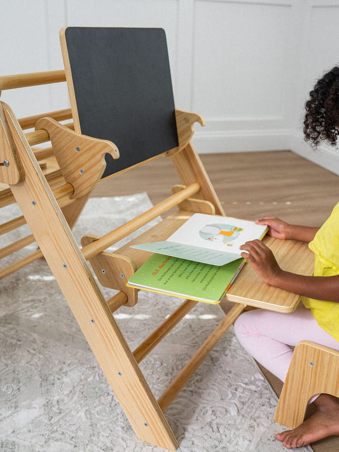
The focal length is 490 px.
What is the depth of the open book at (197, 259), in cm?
106.2
